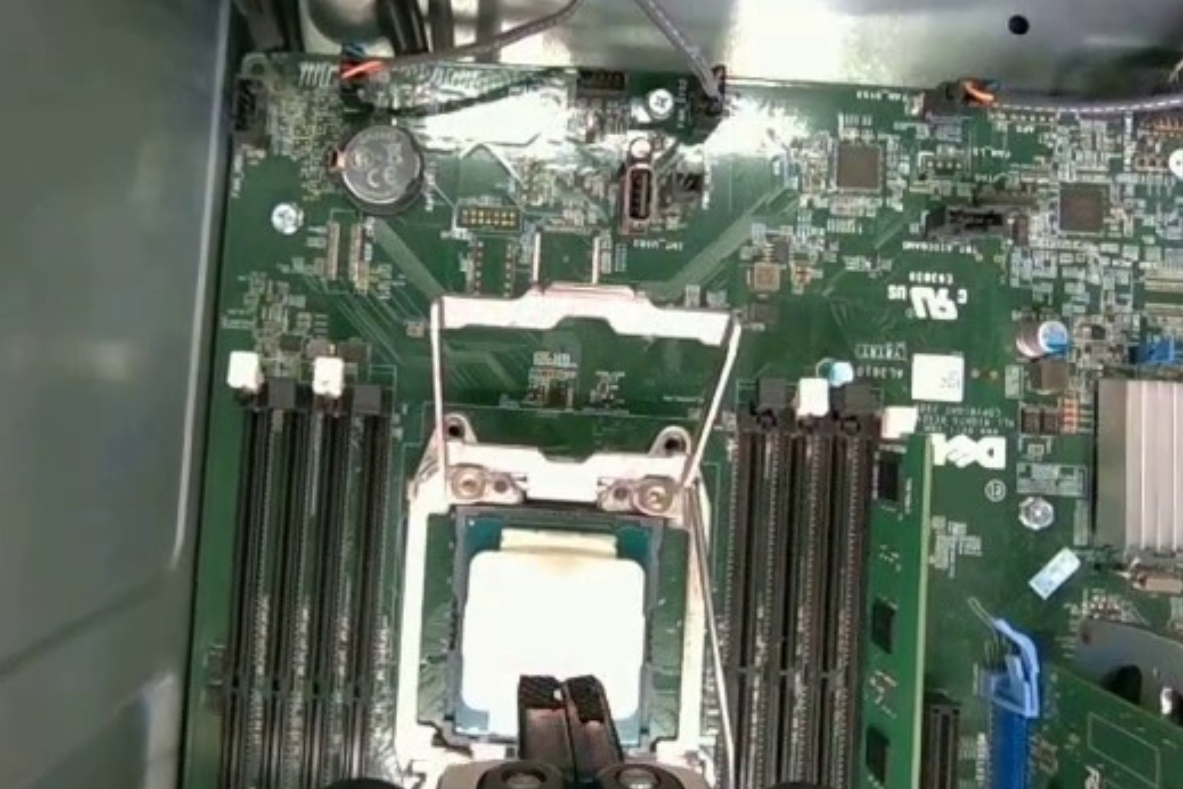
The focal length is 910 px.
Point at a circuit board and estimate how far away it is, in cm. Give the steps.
Pixel: (894, 251)
Edges: (208, 449), (1092, 476)
Size in pixels = sqrt((1092 - 208)^2 + (476 - 449)^2) = 884 px
Physical size ≈ 22.4 cm
Distance from the camera = focal length * physical size / size in pixels = 910 * 22.4 / 884 = 23.1 cm
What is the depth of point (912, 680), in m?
0.195
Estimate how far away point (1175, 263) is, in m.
0.229
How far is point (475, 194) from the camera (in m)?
0.233
